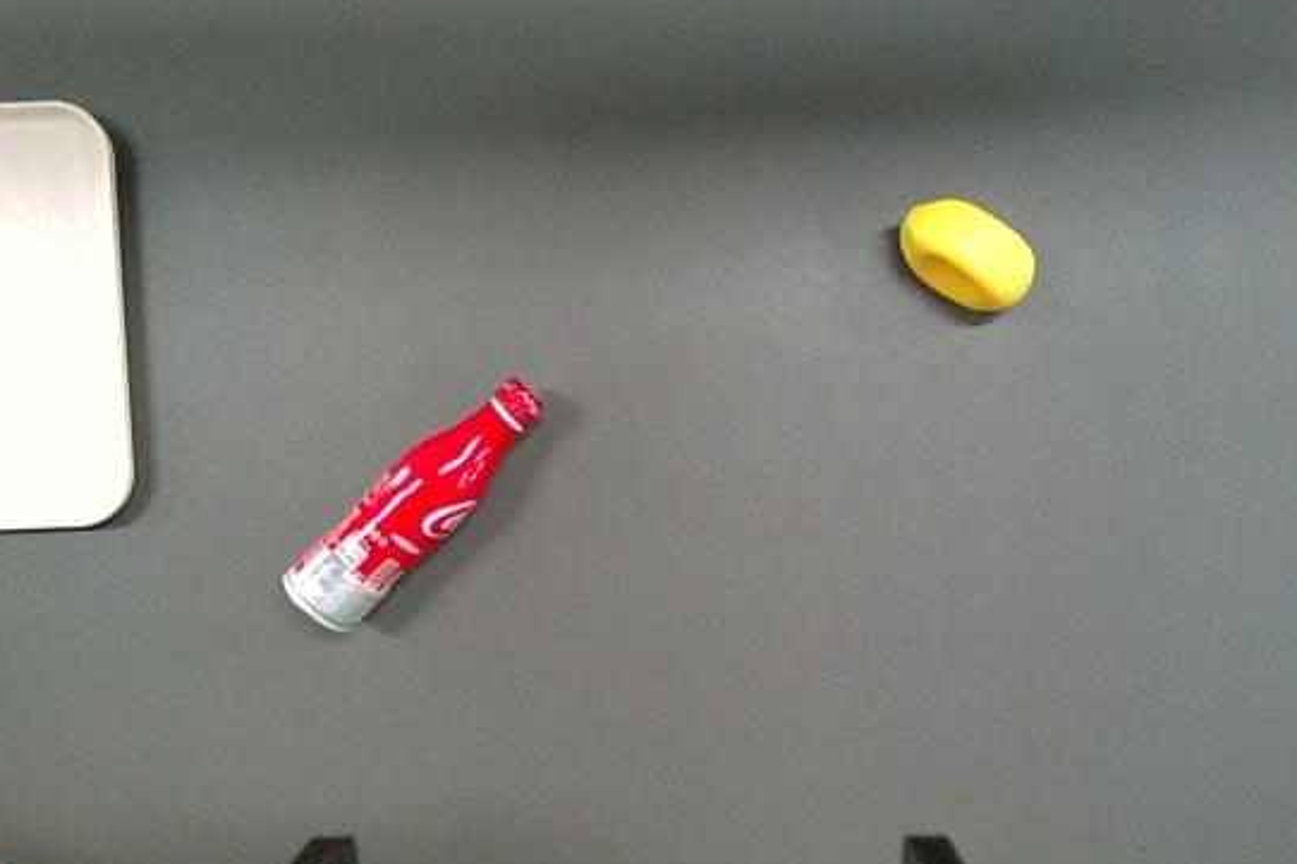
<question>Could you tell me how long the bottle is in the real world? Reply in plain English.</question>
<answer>Lengthwise, the bottle comes in at around 194 mm.</answer>
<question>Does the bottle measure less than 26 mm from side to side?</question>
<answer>no</answer>
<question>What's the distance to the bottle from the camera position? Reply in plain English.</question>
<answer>Judging by eye, the bottle is 551 mm from the camera.</answer>
